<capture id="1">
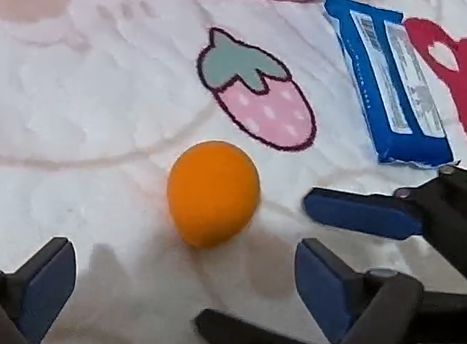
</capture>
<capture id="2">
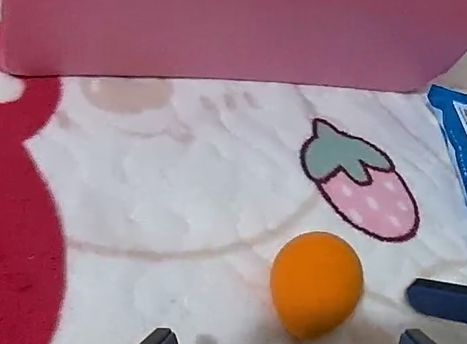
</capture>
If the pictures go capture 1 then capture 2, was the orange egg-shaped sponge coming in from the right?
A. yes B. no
B.
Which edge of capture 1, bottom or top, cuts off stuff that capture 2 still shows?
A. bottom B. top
B.
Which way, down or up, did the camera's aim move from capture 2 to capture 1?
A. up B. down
B.
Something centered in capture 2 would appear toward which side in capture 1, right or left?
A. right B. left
B.
